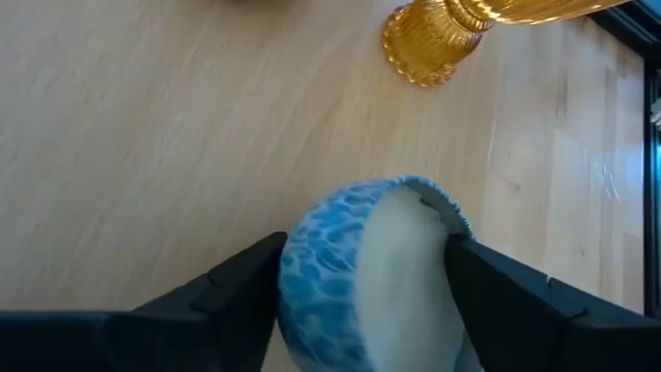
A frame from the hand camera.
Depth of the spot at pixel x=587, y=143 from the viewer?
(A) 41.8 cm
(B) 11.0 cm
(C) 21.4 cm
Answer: (A) 41.8 cm
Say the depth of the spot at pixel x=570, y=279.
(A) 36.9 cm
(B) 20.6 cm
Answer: (A) 36.9 cm
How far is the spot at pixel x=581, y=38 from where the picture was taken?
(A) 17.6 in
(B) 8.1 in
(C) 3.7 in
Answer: (A) 17.6 in
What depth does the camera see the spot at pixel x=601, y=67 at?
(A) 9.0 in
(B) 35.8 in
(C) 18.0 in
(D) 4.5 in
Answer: (C) 18.0 in
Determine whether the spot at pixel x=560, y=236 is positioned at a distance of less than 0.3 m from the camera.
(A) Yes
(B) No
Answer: (B) No
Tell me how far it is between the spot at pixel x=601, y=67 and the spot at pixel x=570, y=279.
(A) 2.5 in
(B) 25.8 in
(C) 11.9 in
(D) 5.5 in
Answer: (C) 11.9 in
